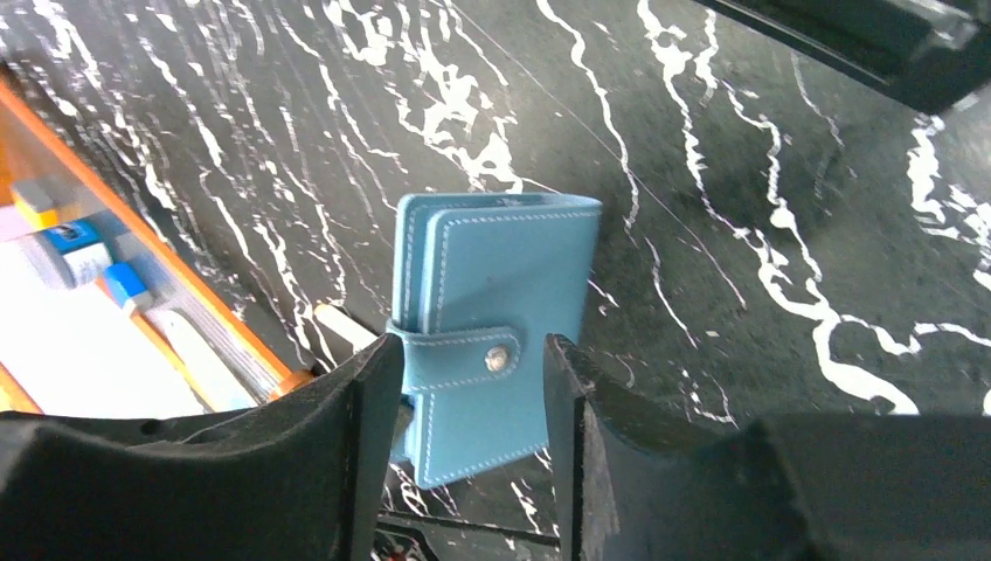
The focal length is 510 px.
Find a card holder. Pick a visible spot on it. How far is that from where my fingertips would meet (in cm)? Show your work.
Where the fingertips would meet: at (469, 346), depth ≈ 14.9 cm
Card holder: at (493, 248), depth ≈ 16.5 cm
Forward = object depth - fingertip depth = 16.5 - 14.9 = 1.6 cm
Right of the fingertips ≈ 0.7 cm
Down from the fingertips ≈ -3.0 cm
Total distance = √(forward² + right² + down²) = √(1.6² + 0.7² + (-3.0)²) = 3.5 cm
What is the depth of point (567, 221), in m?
0.180
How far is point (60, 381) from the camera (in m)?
0.608
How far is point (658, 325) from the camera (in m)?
0.228
